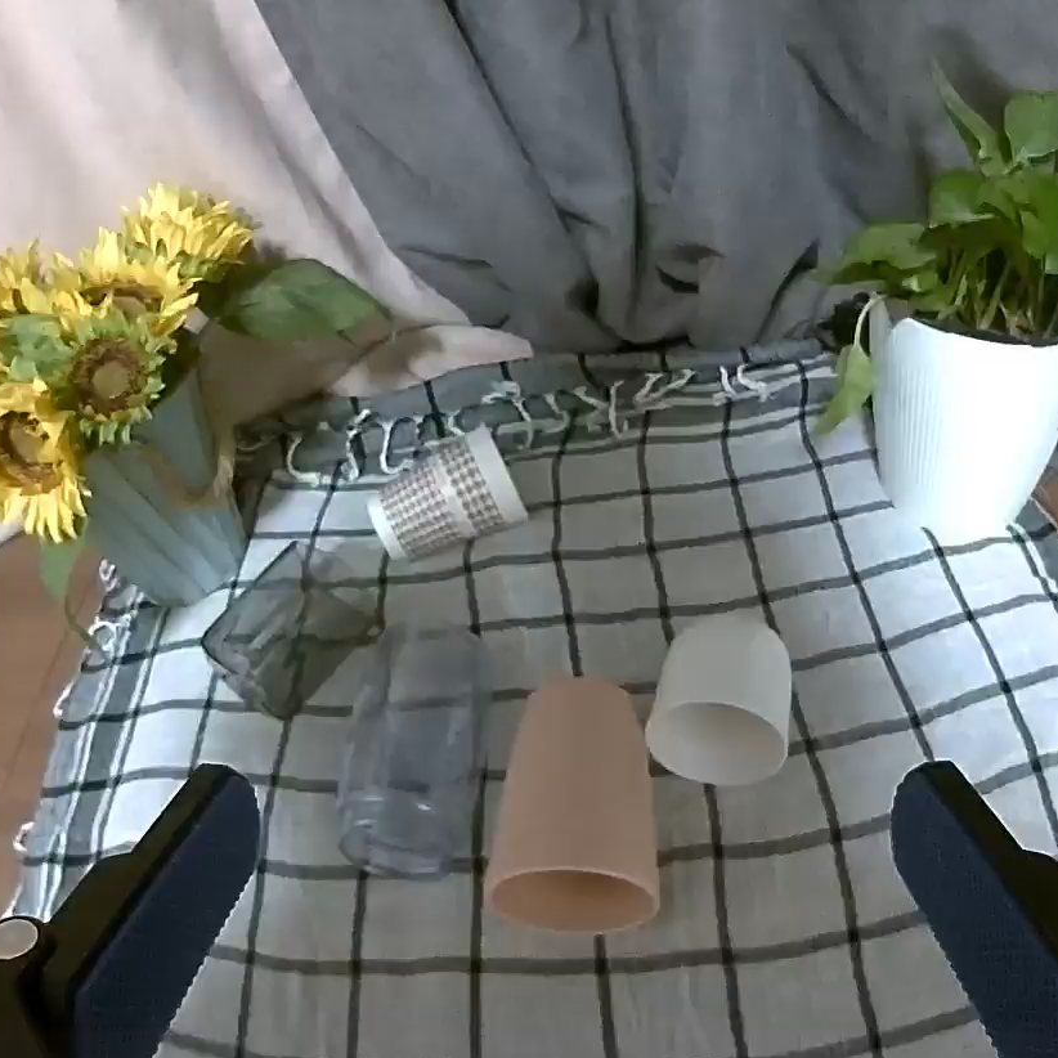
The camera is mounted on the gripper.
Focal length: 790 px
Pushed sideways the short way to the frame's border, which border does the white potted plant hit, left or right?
Right
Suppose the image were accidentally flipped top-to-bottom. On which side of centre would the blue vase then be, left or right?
Left
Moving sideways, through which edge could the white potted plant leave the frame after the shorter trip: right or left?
Right
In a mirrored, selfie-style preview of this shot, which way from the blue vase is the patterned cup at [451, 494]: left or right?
Left
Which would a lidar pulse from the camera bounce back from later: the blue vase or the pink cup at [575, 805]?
The blue vase
